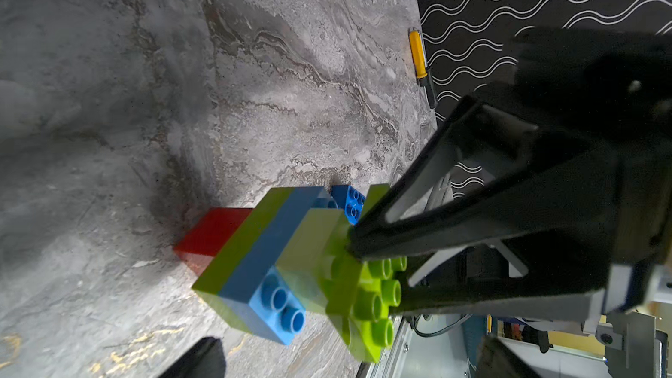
Q1. Is this statement false or true: the stacked-brick carrot at <257, 255> is not to the left of the lime green plastic brick at <368, 327>?
A1. false

Q2. If the lime green plastic brick at <368, 327> were mistakenly moved to exactly where the stacked-brick carrot at <257, 255> is, would it shift to the left or right?
A2. left

Q3. With image rows numbered from the top starting at zero, is the row number of the stacked-brick carrot at <257, 255> smaller than that of the lime green plastic brick at <368, 327>?
A3. yes

